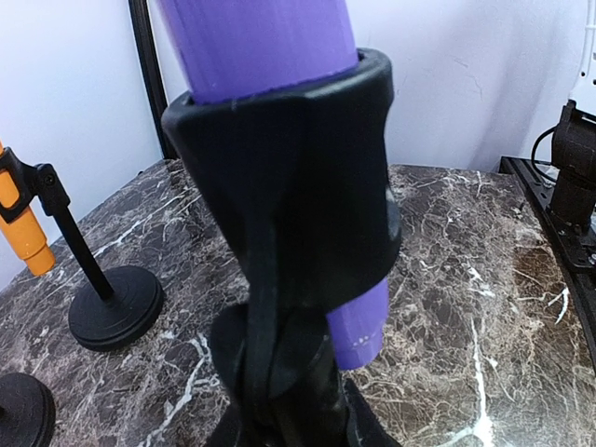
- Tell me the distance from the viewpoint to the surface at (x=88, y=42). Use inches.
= 18.1
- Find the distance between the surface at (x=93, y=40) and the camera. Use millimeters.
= 470
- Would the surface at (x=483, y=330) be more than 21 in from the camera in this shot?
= No.
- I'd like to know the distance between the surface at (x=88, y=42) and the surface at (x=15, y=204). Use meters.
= 0.480
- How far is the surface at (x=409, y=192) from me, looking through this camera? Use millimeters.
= 425
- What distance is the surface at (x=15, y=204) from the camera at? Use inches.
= 6.8
